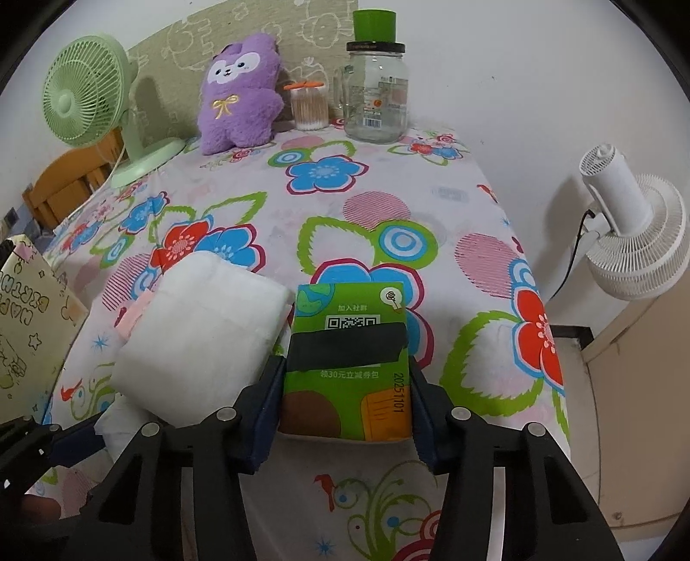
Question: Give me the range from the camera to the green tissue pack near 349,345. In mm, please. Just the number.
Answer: 107

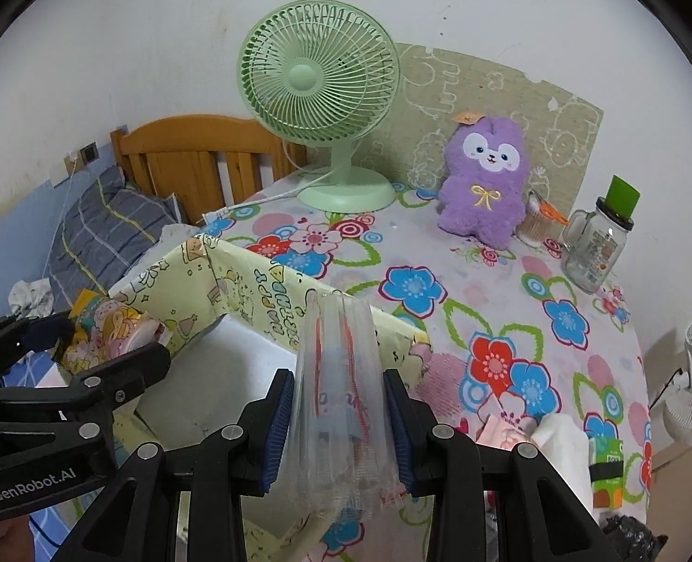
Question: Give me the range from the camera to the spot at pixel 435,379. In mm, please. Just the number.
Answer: 233

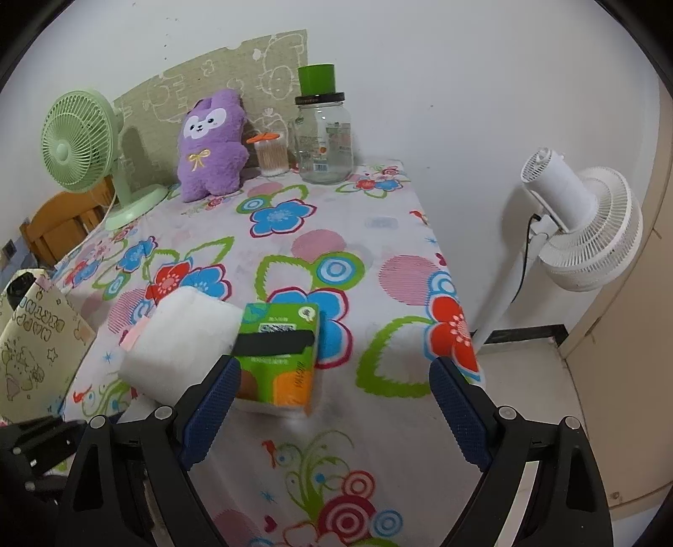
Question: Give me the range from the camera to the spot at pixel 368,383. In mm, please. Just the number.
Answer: 153

